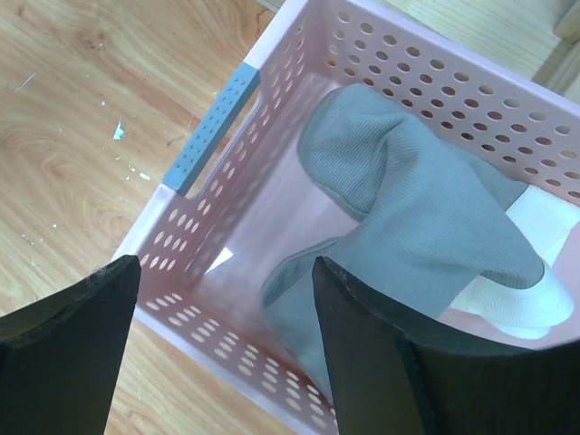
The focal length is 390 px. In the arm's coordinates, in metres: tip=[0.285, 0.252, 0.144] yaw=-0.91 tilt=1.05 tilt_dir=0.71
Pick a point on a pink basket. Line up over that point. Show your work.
Pink basket: at (211, 240)
Spot straight below the gripper: (248, 276)
Gap right in the image ~ -0.026 m
Gap up in the image ~ 0.025 m
Image right, in the arm's axes = (cos(yaw), sin(yaw)) = (cos(-0.91), sin(-0.91)) = (0.614, -0.790)
Image up, in the arm's axes = (-sin(yaw), cos(yaw)) = (0.790, 0.614)
Move = gap right * image right + gap up * image up = -0.026 * (0.614, -0.790) + 0.025 * (0.790, 0.614) = (0.004, 0.036) m
Goal = tip + move = (0.285, 0.252) + (0.004, 0.036) = (0.289, 0.288) m
Length of the move = sqrt(0.004**2 + 0.036**2) = 0.036 m
Lined up before the move (within 0.02 m)? 0.036 >= 0.02, so no
